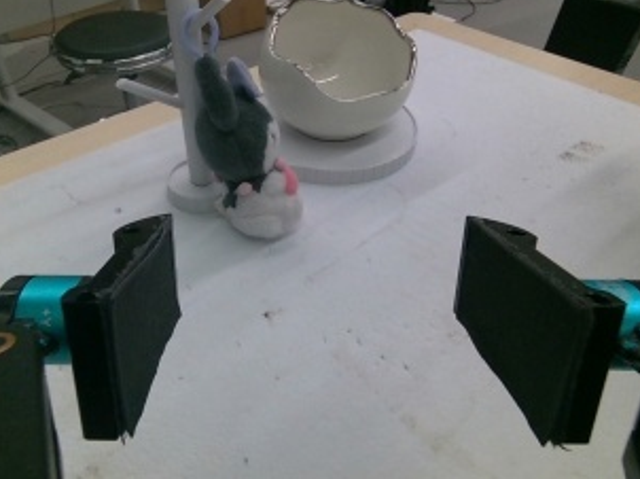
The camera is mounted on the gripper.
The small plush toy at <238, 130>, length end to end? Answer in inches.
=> About 4.9 in.
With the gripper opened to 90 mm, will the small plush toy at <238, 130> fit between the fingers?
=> yep
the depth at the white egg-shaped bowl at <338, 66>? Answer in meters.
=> Maybe 0.445 m.
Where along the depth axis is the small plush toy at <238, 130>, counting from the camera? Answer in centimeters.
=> 28.6 cm, roughly.
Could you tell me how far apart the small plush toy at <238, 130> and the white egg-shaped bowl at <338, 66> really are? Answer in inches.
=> They're about 8.0 in apart.
